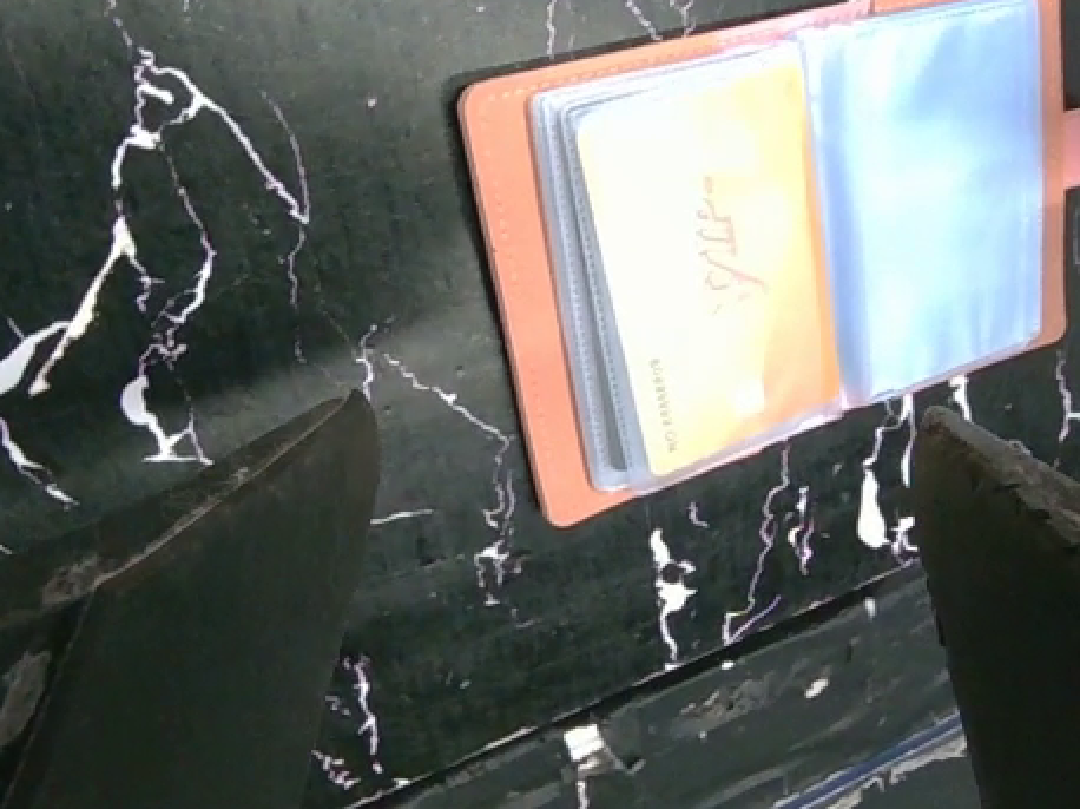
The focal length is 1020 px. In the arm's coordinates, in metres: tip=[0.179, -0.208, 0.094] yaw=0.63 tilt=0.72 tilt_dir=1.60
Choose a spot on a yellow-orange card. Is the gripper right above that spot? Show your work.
Yellow-orange card: at (694, 159)
Going straight down, the gripper lands at: (471, 282)
Gap right in the picture: about 0.047 m
Gap up in the picture: about 0.025 m
Picture right, in the arm's axes = (cos(yaw), sin(yaw)) = (cos(0.63), sin(0.63)) = (0.808, 0.589)
Picture up, in the arm's axes = (-sin(yaw), cos(yaw)) = (-0.589, 0.808)
Move = gap right * picture right + gap up * picture up = 0.047 * (0.808, 0.589) + 0.025 * (-0.589, 0.808) = (0.023, 0.048) m
Goal = tip + move = (0.179, -0.208) + (0.023, 0.048) = (0.202, -0.160) m
Distance to move = sqrt(0.023^2 + 0.048^2) = 0.053 m
Lined up (within 0.02 m)? 0.053 >= 0.02, so no
